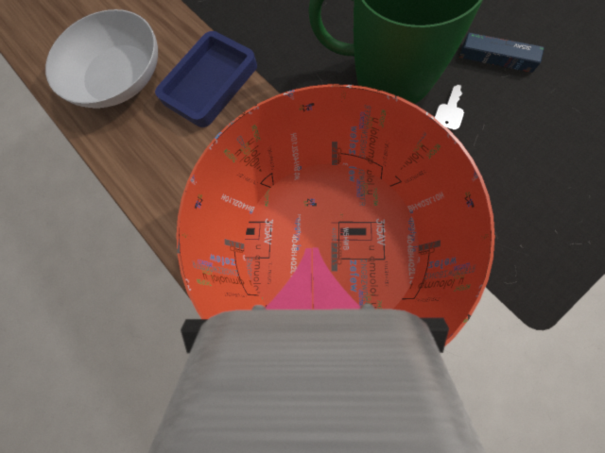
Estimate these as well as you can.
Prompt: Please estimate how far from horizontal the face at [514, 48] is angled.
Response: Approximately 0°.

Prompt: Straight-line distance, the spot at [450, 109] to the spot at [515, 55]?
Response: Approximately 7.4 cm.

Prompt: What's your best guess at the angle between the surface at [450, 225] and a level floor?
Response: Approximately 71°.

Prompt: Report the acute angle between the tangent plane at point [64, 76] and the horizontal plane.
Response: Approximately 47°.

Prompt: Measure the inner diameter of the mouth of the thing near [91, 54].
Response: Approximately 10.8 cm.

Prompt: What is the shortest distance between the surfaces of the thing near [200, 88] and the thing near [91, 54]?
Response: Approximately 0.9 cm.

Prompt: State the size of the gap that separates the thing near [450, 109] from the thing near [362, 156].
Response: Approximately 6.3 cm.

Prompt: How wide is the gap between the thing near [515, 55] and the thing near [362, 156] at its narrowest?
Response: Approximately 13.1 cm.

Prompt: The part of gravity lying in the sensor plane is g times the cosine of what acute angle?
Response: Approximately 73°.

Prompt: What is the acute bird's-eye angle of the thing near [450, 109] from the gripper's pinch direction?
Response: Approximately 67°.

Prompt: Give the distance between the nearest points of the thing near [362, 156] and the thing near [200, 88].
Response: Approximately 8.0 cm.

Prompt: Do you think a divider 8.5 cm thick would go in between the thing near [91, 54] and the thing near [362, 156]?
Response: Yep.

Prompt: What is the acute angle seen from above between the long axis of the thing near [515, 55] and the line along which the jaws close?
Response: Approximately 21°.

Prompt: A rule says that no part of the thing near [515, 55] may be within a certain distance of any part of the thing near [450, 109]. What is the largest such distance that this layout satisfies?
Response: Approximately 3.2 cm.

